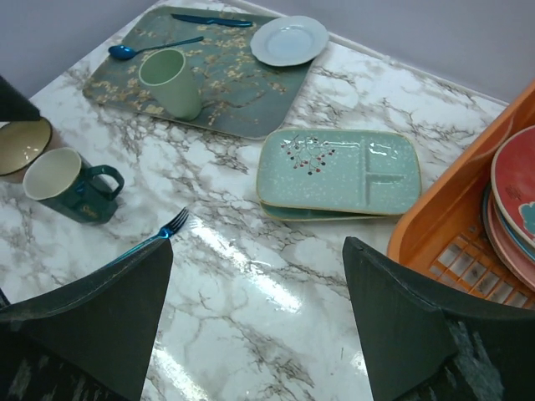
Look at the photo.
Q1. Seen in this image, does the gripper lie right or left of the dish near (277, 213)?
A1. Left.

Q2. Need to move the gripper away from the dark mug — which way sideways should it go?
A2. Right.

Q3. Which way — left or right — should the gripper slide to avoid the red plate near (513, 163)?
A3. Left.

